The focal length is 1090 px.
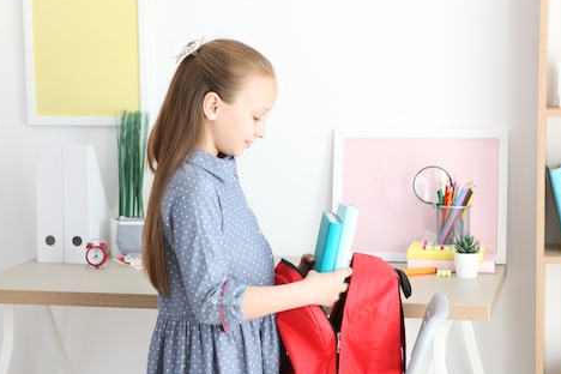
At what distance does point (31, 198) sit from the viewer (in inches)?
121

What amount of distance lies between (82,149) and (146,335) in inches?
23.9

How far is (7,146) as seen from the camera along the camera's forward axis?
3058 mm

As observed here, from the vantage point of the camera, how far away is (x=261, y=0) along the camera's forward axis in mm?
2850

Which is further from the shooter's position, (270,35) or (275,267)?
(270,35)

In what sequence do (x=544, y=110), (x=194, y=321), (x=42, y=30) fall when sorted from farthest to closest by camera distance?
(x=42, y=30)
(x=544, y=110)
(x=194, y=321)

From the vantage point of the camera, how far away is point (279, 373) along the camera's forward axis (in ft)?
7.14

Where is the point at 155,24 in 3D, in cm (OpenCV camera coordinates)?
(-33, -43, 292)

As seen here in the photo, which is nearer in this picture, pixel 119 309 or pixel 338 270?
pixel 338 270

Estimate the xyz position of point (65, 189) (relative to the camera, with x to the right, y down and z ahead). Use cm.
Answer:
(-55, 1, 278)

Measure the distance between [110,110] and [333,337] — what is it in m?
1.15

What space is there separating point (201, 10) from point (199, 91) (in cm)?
90

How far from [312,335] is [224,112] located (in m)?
0.45

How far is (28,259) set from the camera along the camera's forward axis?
309 centimetres

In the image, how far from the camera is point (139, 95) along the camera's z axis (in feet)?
9.63

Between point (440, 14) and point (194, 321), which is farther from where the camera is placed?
point (440, 14)

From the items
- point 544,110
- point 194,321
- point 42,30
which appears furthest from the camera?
point 42,30

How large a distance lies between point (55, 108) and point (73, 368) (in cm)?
74

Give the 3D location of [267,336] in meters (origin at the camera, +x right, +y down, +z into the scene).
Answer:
(-0.02, 0.29, 2.14)

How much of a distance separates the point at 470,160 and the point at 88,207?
0.97 metres

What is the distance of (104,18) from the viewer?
115 inches

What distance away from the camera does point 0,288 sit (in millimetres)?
2481

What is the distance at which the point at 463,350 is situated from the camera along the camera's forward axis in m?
2.86
